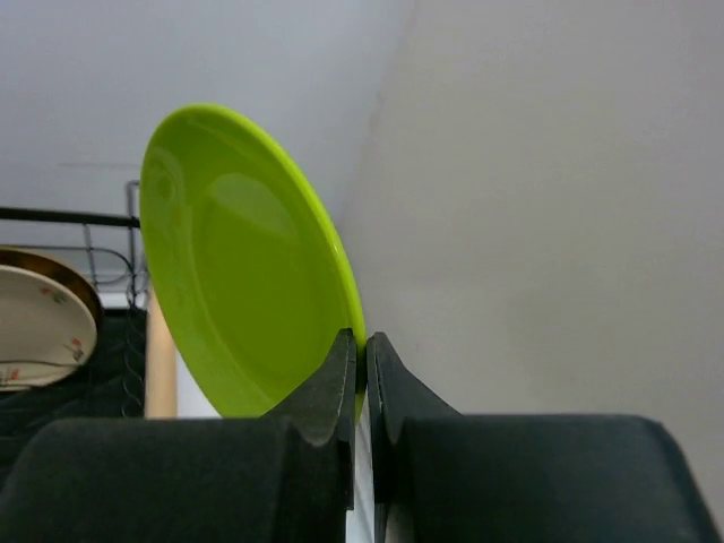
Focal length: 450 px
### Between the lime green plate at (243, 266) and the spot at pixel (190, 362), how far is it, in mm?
Around 63 millimeters.

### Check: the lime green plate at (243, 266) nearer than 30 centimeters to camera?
Yes.

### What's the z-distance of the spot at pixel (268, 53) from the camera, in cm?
Around 49.9 centimeters.

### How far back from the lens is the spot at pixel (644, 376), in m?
Around 0.263 meters.

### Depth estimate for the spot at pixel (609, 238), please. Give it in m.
Around 0.281 meters.

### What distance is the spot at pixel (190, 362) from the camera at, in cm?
Around 22.0 centimeters.

